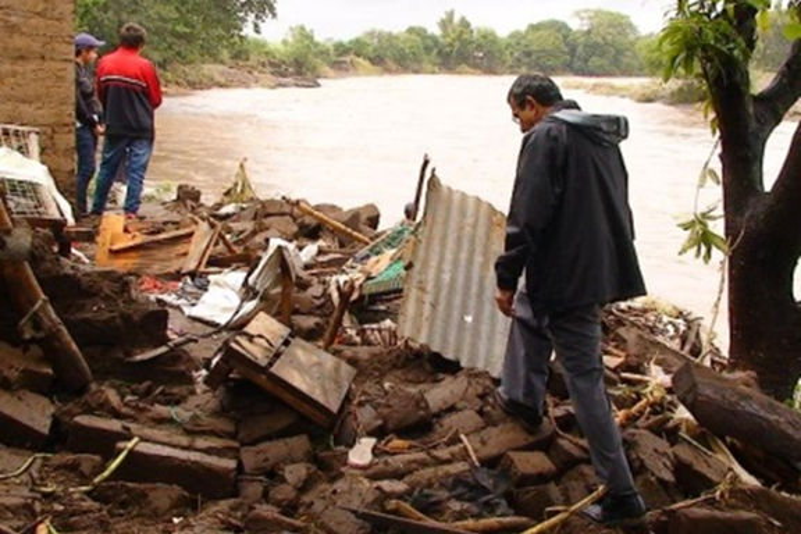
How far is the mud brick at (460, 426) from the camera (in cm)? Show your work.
Edge pixels: (434, 432), (483, 419)
Real size ≈ 25.6 cm
Size in pixels = √((483 - 434)² + (432 - 419)²) = 51 px
Focal length ≈ 810 px
Depth = focal length × real size / size in pixels = 810 × 25.6 / 51 = 406.6 cm
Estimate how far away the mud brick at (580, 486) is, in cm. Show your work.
Edge pixels: (562, 491), (596, 476)
Real size ≈ 16.4 cm
Size in pixels = √((596 - 562)² + (491 - 476)²) = 37 px
Depth = focal length × real size / size in pixels = 810 × 16.4 / 37 = 359.0 cm
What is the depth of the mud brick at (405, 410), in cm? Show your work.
Edge pixels: (378, 411), (430, 411)
Real size ≈ 26.1 cm
Size in pixels = 430 - 378 = 52 px
Depth = focal length × real size / size in pixels = 810 × 26.1 / 52 = 406.6 cm
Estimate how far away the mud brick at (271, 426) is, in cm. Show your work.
Edge pixels: (237, 433), (299, 417)
Real size ≈ 29.7 cm
Size in pixels = √((299 - 237)² + (433 - 417)²) = 64 px
Depth = focal length × real size / size in pixels = 810 × 29.7 / 64 = 375.9 cm
